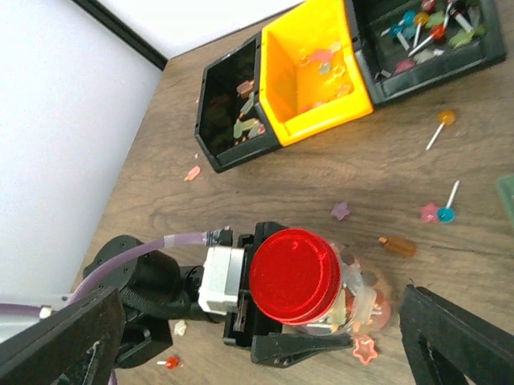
1. Before grasping the red lid, should you move the gripper right? Return a boolean.
true
2. Is the purple star at (340, 212) sitting left or right of the fingertips? Answer in a sentence.
The answer is right.
3. How far should you strafe to line up with the jar? Answer in a sentence.
It's 0.032m to the right.
4. How much further along its pointing direction must the tool tip go to reach the level of the jar? Tell me briefly.
0.086m more.
